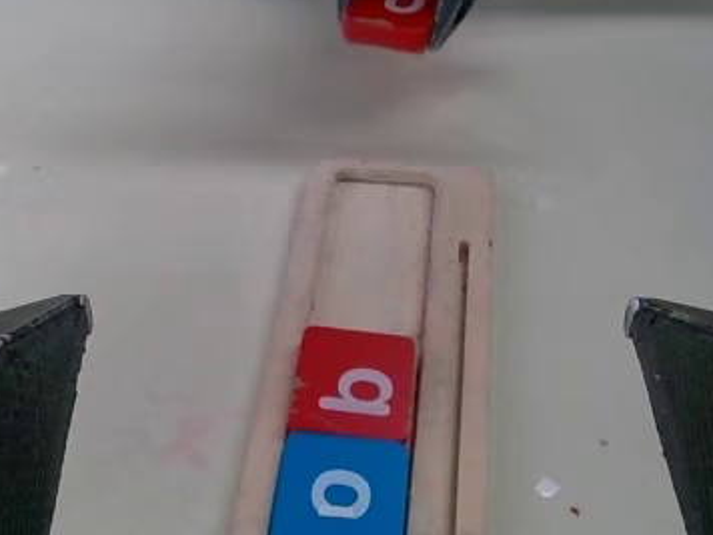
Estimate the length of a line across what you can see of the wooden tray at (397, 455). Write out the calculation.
True size ≈ 6.0 cm
Edge pixels: (243, 450), (488, 459)
Apparent size = √((488 − 243)² + (459 − 450)²) = 245 px
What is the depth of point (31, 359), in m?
0.083
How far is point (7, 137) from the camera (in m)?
0.267
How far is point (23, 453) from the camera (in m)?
0.079
